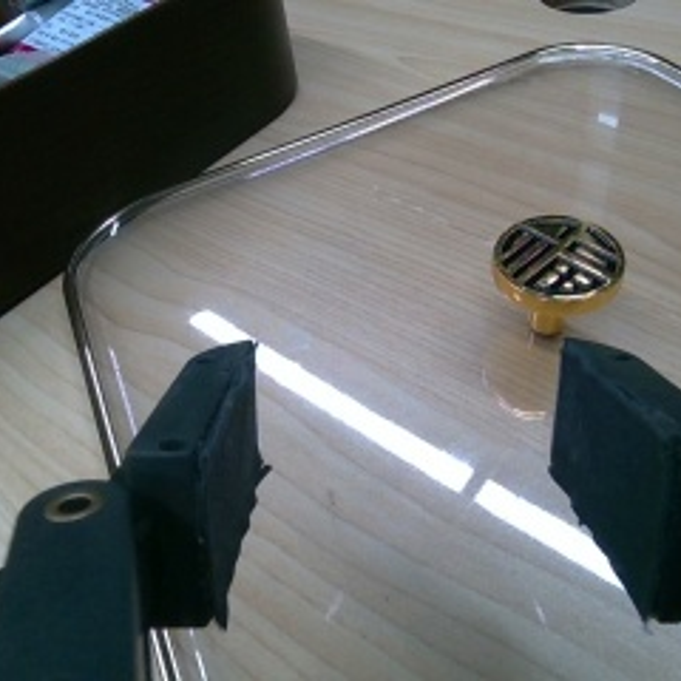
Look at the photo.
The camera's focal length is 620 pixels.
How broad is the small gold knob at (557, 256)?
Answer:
3.2 centimeters
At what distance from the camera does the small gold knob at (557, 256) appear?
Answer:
15.7 centimeters
